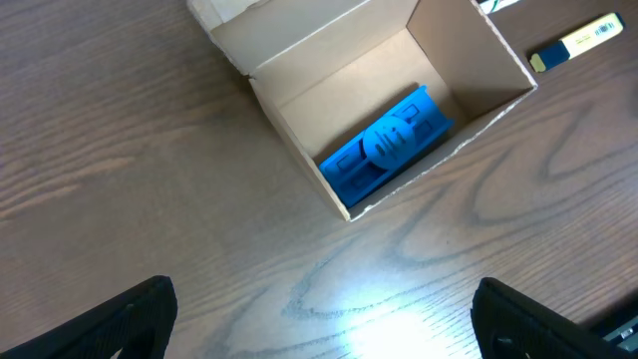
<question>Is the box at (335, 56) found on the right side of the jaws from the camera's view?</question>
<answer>yep</answer>
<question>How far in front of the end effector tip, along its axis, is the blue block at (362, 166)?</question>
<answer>around 8.9 in</answer>
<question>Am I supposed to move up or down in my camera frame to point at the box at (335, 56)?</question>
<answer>up</answer>
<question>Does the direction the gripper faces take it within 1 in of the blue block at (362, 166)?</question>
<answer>nope</answer>
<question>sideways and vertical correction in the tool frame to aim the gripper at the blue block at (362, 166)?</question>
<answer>right 1.6 in, down 2.3 in</answer>
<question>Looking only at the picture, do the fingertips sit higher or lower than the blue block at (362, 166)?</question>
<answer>lower</answer>
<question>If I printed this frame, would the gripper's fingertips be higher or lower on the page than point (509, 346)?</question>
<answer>higher</answer>
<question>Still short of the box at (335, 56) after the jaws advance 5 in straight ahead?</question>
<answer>yep</answer>
